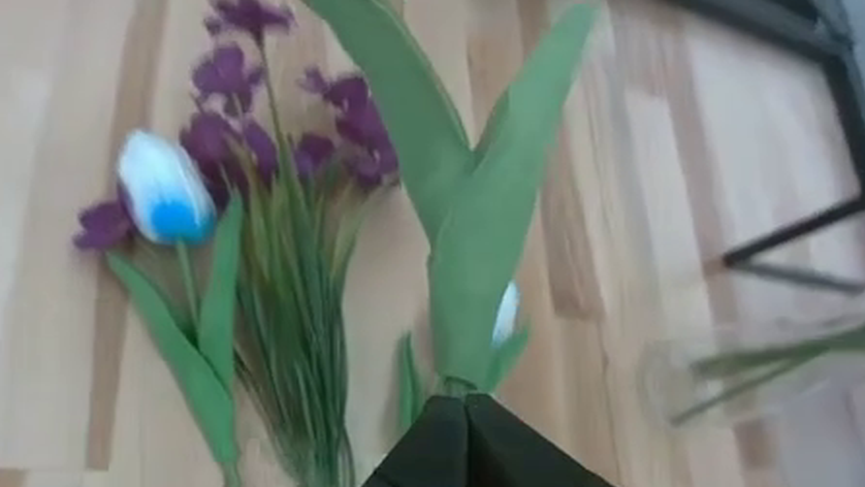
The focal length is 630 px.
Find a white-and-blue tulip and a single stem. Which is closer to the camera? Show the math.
White-and-blue tulip: pixel (161, 189), depth ≈ 25.1 cm
Single stem: pixel (462, 288), depth ≈ 11.7 cm
Depths: 11.7 < 25.1
Closer: single stem
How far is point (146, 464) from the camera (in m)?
0.247
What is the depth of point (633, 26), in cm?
48.3
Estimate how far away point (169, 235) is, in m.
0.258
